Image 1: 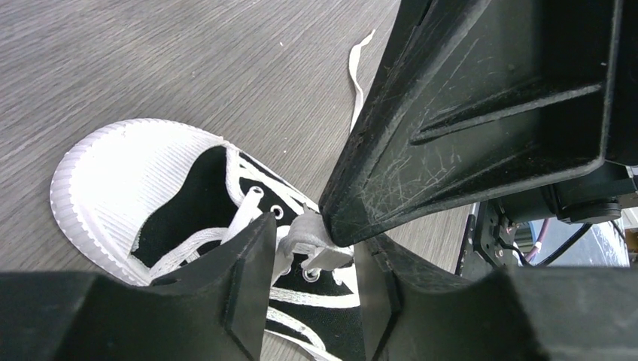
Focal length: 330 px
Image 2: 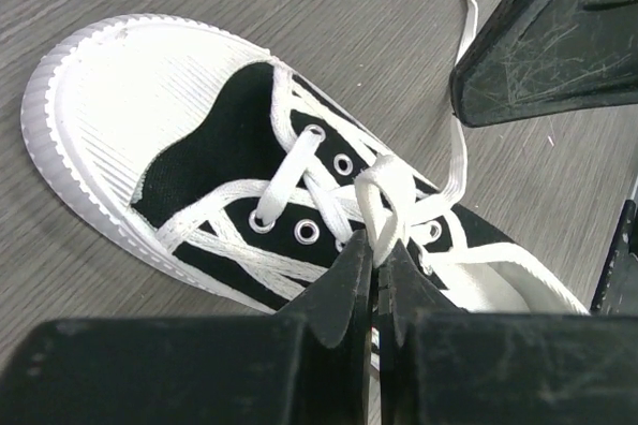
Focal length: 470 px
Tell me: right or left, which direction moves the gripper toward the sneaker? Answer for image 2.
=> left
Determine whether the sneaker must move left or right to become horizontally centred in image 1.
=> right
